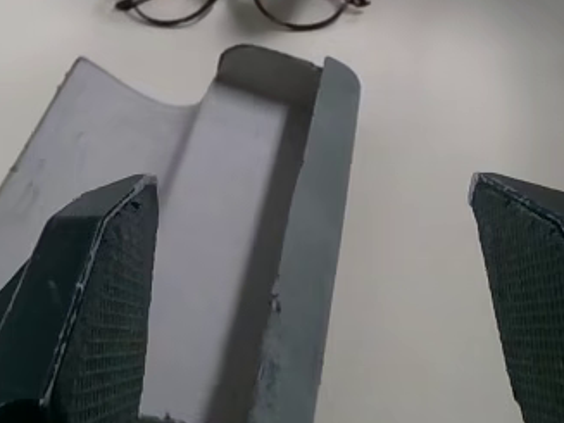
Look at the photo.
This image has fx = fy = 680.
Input: how far away is the case at (202, 240) from the camera in this shot
(Unit: centimeters) Digits only.
Output: 24.0
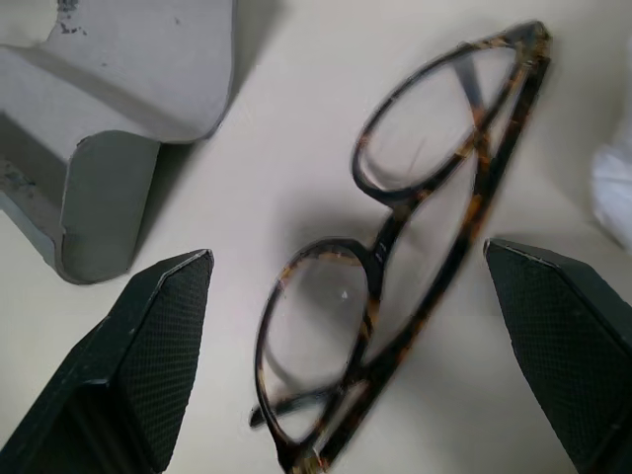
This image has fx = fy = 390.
Input: how far away is pixel (419, 253) from the camera in this shot
(Unit: centimeters) Digits only.
Output: 12.0
